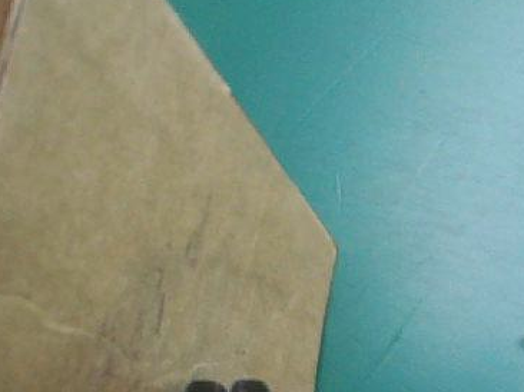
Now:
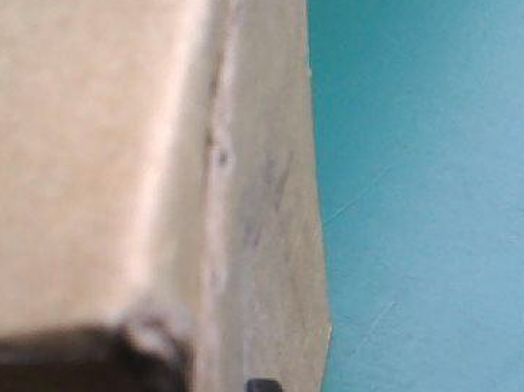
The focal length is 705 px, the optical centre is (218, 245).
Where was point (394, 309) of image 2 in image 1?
[439, 150]
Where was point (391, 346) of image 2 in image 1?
[437, 191]
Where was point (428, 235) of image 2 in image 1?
[475, 57]
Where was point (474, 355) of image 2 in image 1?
out of view
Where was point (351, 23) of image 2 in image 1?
out of view
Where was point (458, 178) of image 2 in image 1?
out of view
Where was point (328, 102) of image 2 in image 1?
out of view
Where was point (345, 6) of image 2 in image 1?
out of view
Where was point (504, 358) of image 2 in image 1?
out of view
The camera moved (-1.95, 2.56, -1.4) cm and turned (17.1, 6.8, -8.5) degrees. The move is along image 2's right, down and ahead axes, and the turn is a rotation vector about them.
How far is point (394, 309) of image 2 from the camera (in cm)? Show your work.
Same point in image 1: (439, 150)
Lens distortion: small
Corrected for the turn = (439, 150) rotated by (-17.1, -6.8, 8.5) degrees = (347, 388)
Disparity in y = 388 − 309 = 79 px
Pixels from centre = 388 − 245 = 143 px
Depth = (focal length × move down − pixels from centre × move ahead) ÷ disparity = (705 × 2.56 − 143 × (-1.4)) ÷ 79 = (1804.8 − (-200.2)) ÷ 79 = 2005 ÷ 79 = 25.4 cm
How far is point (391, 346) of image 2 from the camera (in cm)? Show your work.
Same point in image 1: (437, 191)
Lens distortion: small
Corrected for the turn = (437, 191) rotated by (-17.1, -6.8, 8.5) degrees = (342, 429)
Disparity in y = 429 − 346 = 83 px
Pixels from centre = 429 − 245 = 184 px
Depth = (focal length × move down − pixels from centre × move ahead) ÷ disparity = (705 × 2.56 − 184 × (-1.4)) ÷ 83 = (1804.8 − (-257.6)) ÷ 83 = 2062.4 ÷ 83 = 24.8 cm
